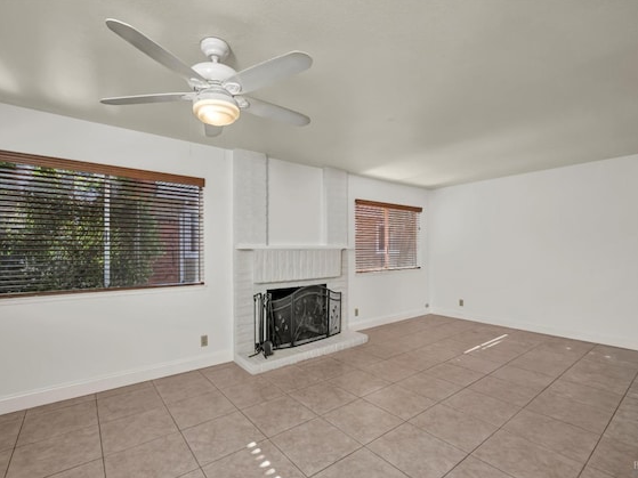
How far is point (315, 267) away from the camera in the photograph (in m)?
4.36

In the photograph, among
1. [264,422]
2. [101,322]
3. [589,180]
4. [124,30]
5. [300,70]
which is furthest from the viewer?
[589,180]

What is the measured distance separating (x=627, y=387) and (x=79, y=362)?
206 inches

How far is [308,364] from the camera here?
11.9ft

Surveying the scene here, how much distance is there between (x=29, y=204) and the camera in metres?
2.57

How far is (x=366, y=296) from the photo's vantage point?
17.2ft

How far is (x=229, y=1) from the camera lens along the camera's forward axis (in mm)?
1438

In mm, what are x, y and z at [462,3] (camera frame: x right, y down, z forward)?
(685, -1125, 1504)

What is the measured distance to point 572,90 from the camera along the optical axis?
7.86 feet

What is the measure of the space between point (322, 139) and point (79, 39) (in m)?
2.21

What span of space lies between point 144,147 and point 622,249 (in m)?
6.04

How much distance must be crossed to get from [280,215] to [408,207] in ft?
9.31

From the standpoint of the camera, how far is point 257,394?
2.90 m

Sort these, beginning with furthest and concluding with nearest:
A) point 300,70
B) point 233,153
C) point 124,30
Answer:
point 233,153, point 300,70, point 124,30

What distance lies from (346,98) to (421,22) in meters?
0.89

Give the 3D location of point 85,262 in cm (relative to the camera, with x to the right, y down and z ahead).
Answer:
(-221, 23, 283)

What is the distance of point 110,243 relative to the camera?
2.96 meters

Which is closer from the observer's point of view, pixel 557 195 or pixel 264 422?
pixel 264 422

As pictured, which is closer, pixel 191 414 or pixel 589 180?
pixel 191 414

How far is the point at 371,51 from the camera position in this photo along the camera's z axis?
73.5 inches

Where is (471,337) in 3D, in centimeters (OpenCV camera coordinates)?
(229, 148, 474)

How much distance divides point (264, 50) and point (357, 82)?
731 millimetres

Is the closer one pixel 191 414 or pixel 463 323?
pixel 191 414
